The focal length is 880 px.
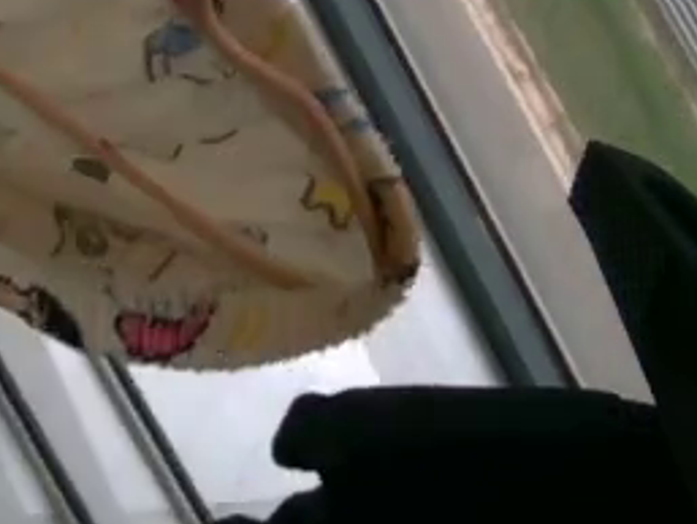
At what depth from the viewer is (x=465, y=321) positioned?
48.13 inches

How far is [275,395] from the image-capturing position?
3.444 feet

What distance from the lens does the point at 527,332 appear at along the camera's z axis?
1233mm

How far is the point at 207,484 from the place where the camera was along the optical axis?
96.1 cm
